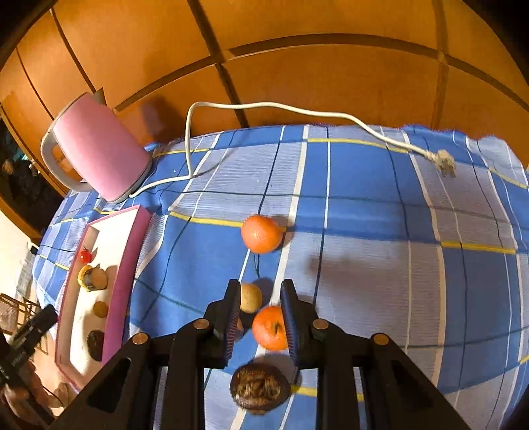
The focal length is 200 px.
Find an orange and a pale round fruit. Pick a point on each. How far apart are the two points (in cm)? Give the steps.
Orange: pixel (261, 234), depth ≈ 18.8 cm
Pale round fruit: pixel (250, 297), depth ≈ 17.1 cm
Difference across the image ≈ 5.6 cm
Depth difference = 18.8 − 17.1 = 1.7 cm
Distance = √(difference across the image² + depth difference²) = √(5.6² + 1.7²) = 5.9 cm
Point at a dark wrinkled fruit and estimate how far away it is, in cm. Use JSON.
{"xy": [259, 387], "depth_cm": 12.0}
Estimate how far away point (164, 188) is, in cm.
31.2
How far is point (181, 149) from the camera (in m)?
0.374
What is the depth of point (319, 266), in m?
0.188
